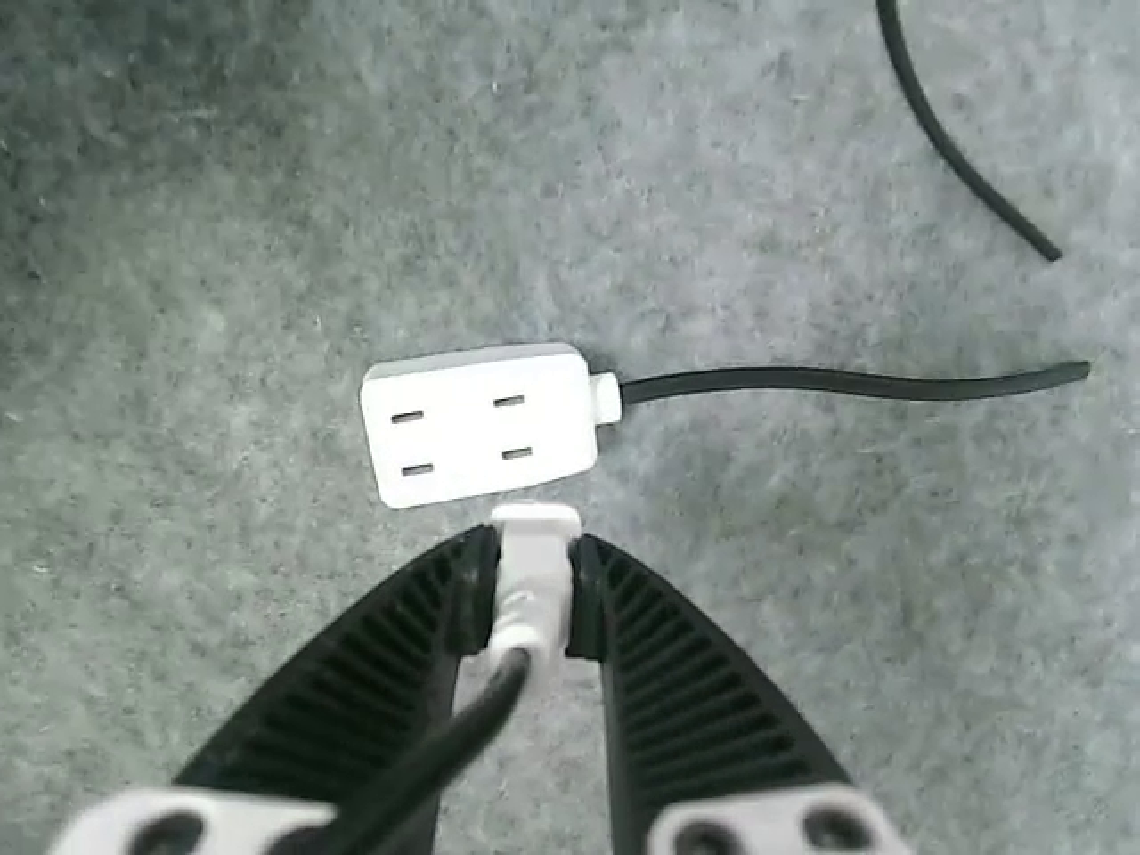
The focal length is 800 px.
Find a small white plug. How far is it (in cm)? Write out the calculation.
Pixel: (537, 533)
Endpoints: (495, 589), (570, 591)
Size in the image = sqrt((570 - 495)**2 + (591 - 589)**2) = 75 px
Real size ~ 1.1 cm
Distance from the camera = focal length * real size / size in the image = 800 * 1.1 / 75 = 11.7 cm
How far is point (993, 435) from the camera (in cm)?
21.5
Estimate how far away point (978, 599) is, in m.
0.228
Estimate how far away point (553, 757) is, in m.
0.222
